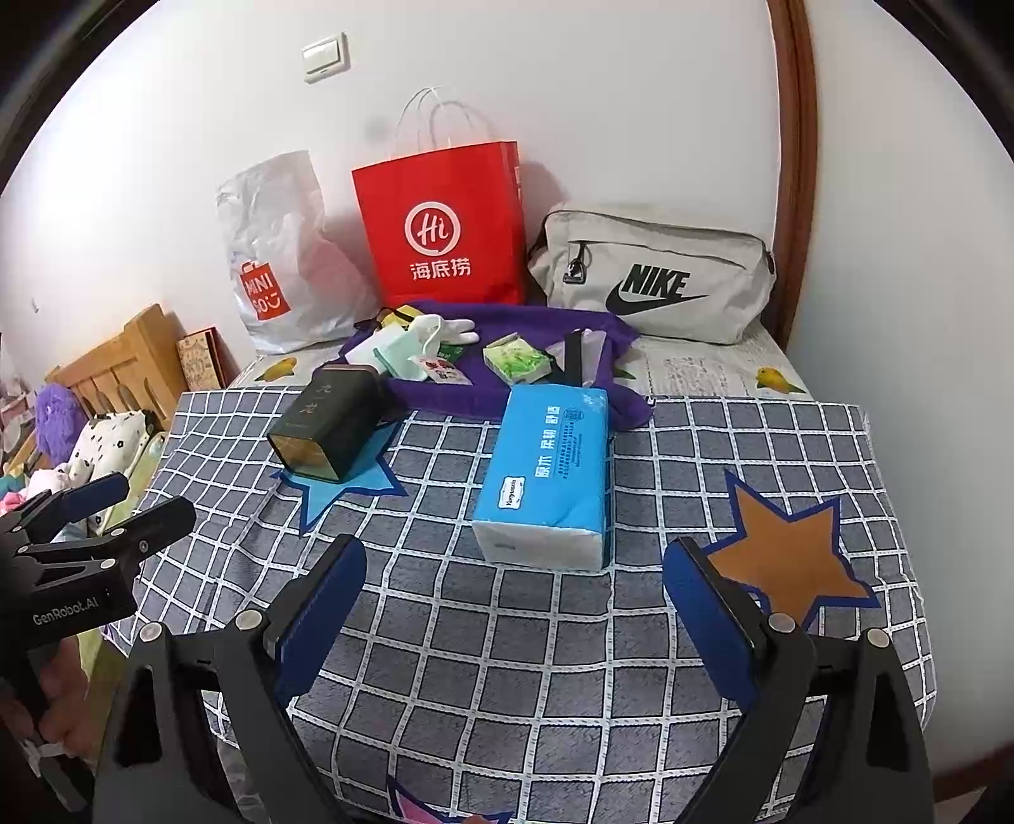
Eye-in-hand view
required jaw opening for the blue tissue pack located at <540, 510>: 8.6cm
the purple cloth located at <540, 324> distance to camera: 53.9cm
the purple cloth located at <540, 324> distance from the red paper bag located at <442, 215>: 21.5cm
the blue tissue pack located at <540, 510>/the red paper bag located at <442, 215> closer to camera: The blue tissue pack
